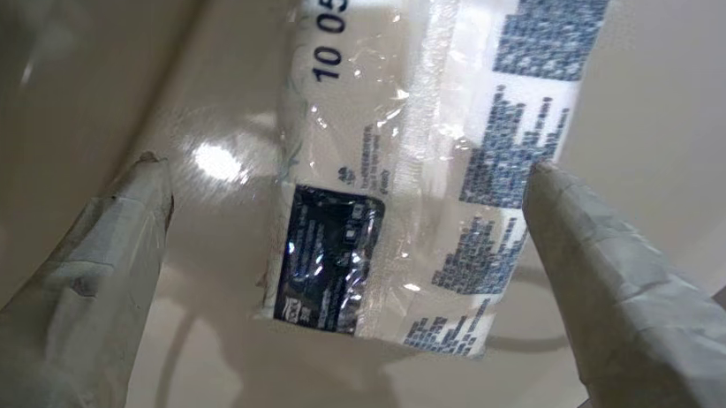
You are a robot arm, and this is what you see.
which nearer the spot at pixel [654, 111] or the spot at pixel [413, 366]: The spot at pixel [654, 111].
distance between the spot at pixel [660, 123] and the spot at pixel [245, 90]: 176 mm.
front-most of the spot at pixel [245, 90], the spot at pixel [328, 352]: The spot at pixel [245, 90].
